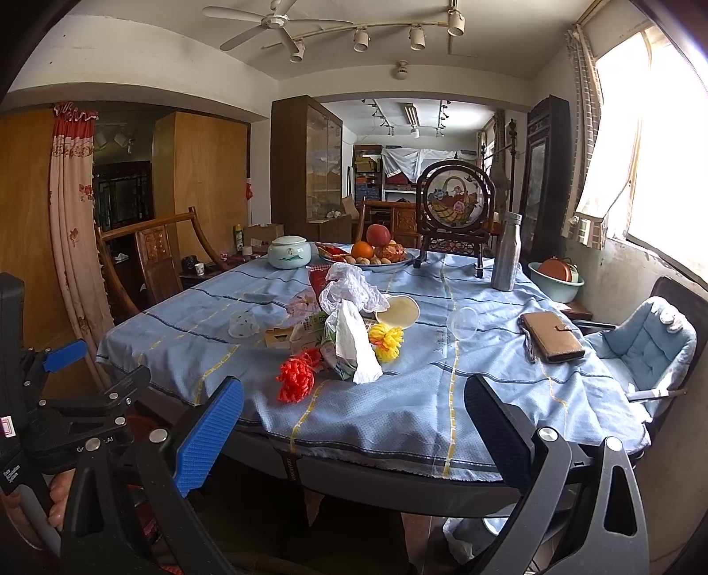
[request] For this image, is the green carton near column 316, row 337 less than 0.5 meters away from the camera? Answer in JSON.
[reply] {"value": true}
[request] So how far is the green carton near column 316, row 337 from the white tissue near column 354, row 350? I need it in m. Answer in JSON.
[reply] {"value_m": 0.065}
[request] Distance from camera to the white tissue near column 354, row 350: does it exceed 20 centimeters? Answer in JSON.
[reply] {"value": true}
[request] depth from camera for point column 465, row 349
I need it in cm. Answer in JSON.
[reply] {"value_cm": 40.6}
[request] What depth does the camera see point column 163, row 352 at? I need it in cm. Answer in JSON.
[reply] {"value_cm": 33.3}
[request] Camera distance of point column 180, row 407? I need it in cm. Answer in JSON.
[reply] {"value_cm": 28.1}
